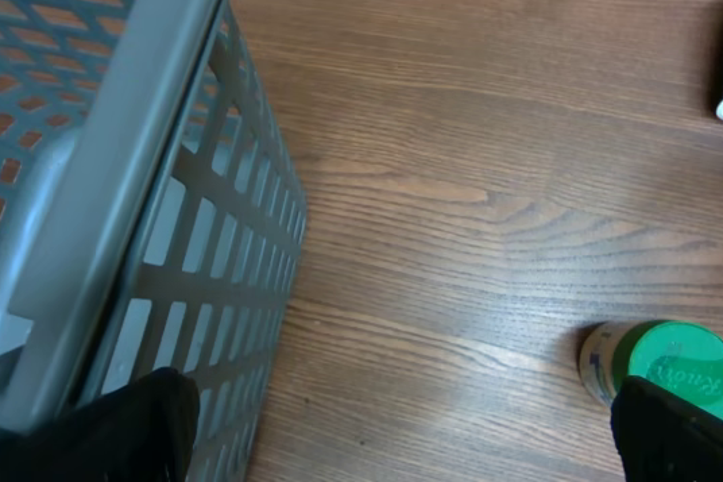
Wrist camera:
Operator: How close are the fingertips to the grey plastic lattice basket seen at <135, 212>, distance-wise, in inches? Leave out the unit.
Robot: 2.5
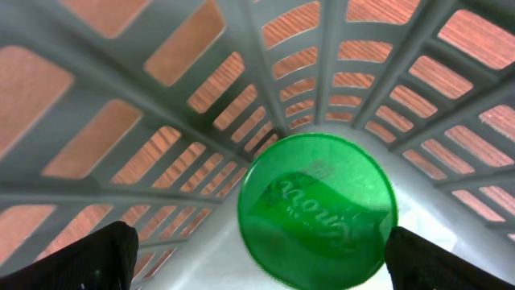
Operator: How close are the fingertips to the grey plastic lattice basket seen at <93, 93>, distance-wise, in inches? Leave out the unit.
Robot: 2.7
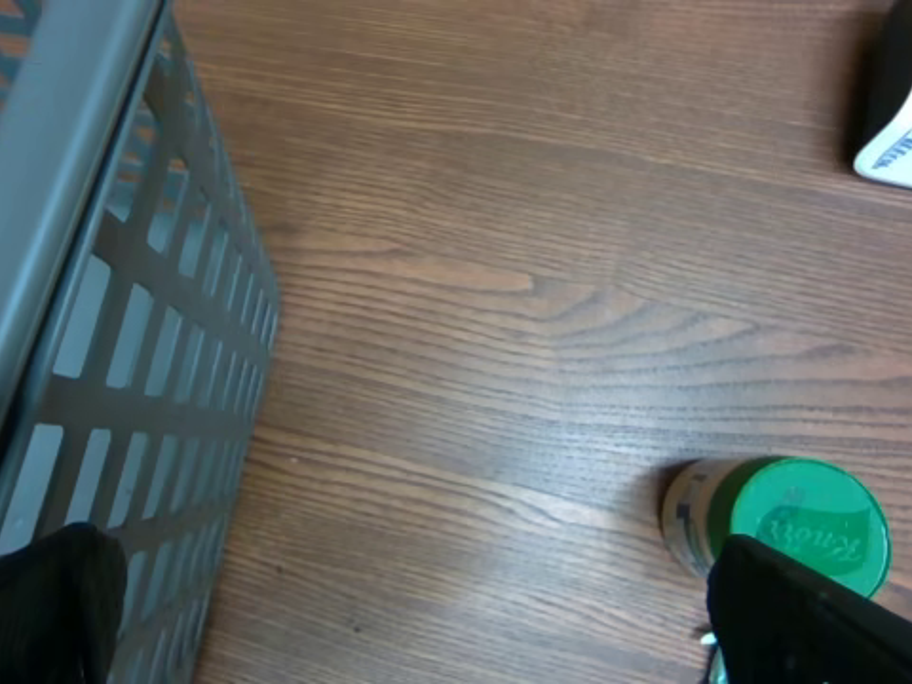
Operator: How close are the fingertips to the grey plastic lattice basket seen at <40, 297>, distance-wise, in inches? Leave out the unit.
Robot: 2.6
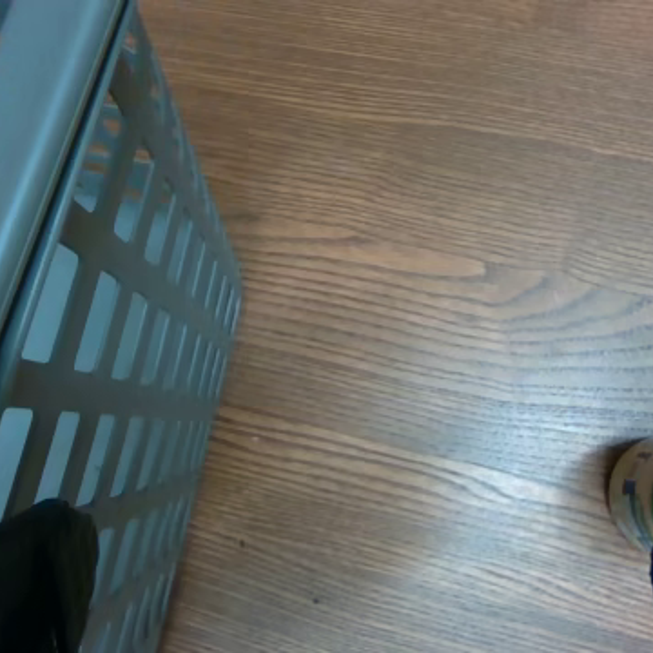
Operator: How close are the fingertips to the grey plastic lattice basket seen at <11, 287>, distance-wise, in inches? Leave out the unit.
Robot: 2.6
